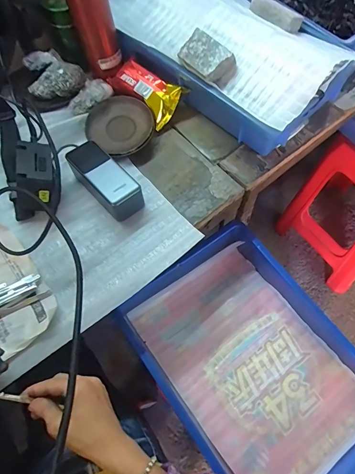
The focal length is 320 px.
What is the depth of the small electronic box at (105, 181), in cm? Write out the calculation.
Edges: (75, 147), (136, 212)
Actual size ≈ 14.2 cm
Size in pixels = √((136 − 75)² + (212 − 147)²) = 89 px
Depth = focal length × actual size ÷ size in pixels = 320 × 14.2 ÷ 89 = 51.1 cm
